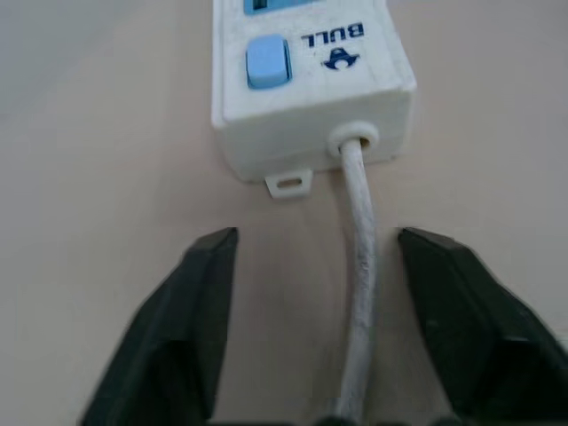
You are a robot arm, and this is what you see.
**I'm curious how wide the blue switch at (266, 61) is. No need to be exact.**
About 12 mm

